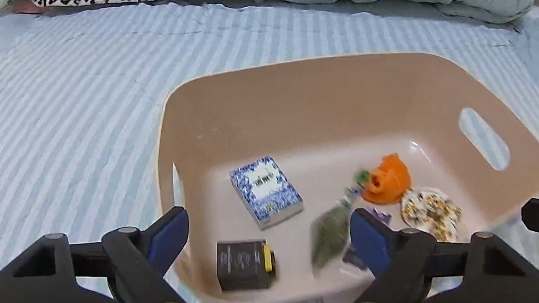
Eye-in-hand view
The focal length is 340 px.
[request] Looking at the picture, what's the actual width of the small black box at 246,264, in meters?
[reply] It's about 0.043 m across.
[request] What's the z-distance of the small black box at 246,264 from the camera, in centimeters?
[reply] Approximately 23.8 cm.
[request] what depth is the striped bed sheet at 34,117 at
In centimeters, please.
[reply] About 38.1 cm.
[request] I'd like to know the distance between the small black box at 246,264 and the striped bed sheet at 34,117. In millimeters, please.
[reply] They're about 357 mm apart.
